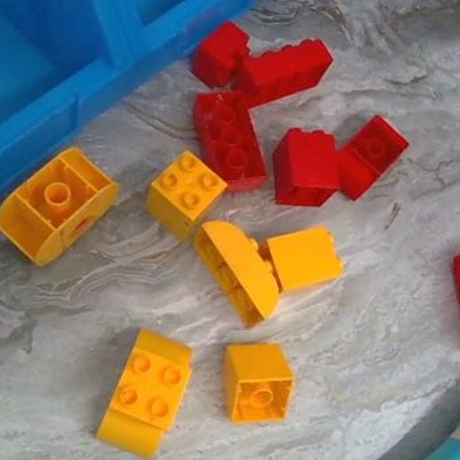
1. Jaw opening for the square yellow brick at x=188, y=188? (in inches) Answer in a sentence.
The square yellow brick at x=188, y=188 is approximately 1.7 inches in width.
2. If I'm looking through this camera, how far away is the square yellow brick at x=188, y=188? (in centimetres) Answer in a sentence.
Measured from the camera, the square yellow brick at x=188, y=188 is 29.8 centimetres away.
